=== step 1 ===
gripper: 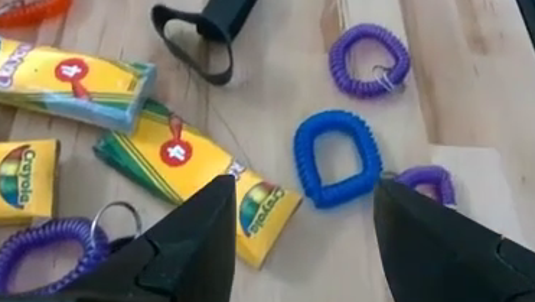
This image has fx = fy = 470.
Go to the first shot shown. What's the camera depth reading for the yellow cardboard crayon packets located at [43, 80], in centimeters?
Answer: 21.4 cm.
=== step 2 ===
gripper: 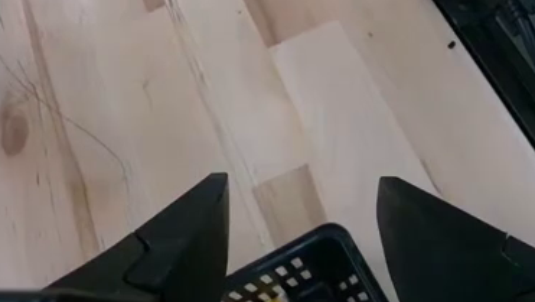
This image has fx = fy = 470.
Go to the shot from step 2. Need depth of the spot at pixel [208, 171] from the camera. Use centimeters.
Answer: 24.6 cm.
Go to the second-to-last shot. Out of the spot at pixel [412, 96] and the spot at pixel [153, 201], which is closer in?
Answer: The spot at pixel [153, 201].
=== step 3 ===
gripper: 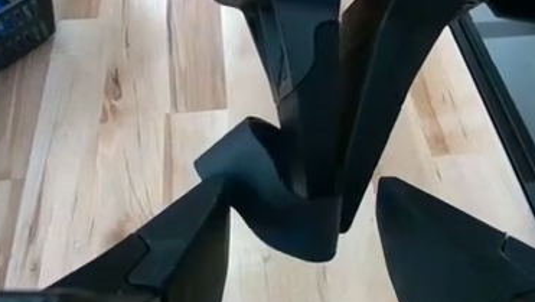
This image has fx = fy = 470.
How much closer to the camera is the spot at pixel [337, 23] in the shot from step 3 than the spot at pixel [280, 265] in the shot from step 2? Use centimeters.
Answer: 7.0 cm.
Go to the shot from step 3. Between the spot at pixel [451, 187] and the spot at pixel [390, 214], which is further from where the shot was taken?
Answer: The spot at pixel [451, 187].
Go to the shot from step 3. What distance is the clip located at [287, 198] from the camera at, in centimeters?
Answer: 10.9 cm.
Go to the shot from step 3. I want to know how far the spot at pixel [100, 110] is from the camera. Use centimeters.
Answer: 32.6 cm.
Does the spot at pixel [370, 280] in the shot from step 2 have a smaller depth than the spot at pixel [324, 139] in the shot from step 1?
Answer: Yep.
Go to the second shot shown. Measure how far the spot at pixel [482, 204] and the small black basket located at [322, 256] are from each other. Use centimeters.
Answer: 8.7 cm.
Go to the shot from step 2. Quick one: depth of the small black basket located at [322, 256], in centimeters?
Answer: 18.9 cm.
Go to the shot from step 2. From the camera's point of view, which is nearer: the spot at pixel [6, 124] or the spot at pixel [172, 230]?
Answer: The spot at pixel [172, 230].
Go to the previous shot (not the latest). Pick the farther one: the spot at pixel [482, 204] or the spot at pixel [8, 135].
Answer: The spot at pixel [8, 135].
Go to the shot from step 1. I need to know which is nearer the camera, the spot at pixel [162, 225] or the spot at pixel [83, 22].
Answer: The spot at pixel [162, 225].
